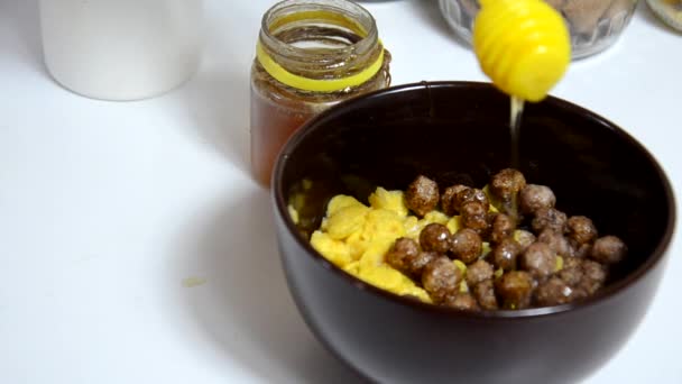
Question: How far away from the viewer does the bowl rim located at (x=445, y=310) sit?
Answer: About 48.9 centimeters

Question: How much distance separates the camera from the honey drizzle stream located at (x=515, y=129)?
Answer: About 58.6 centimeters

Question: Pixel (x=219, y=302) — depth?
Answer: About 58.9 centimeters

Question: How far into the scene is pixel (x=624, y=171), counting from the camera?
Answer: About 57.1 centimeters

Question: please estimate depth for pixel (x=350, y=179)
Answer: About 60.4 centimeters

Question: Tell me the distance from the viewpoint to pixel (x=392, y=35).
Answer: About 75.6 centimeters

